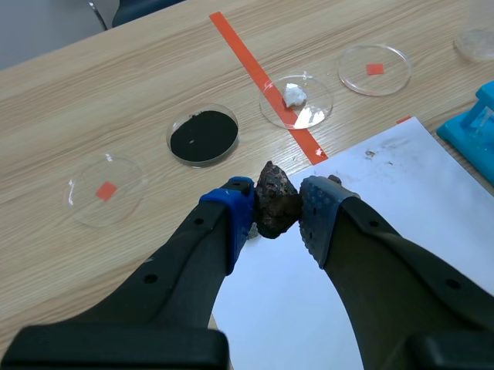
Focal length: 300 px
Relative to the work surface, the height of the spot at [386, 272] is 8.0 in.
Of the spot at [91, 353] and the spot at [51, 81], the spot at [91, 353] is higher.
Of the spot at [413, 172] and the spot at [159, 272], the spot at [413, 172] is lower.
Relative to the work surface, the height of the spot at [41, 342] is 9.5 in.
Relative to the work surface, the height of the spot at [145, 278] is 8.6 in.
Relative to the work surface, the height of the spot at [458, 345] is 9.2 in.
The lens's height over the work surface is 11.6 in.
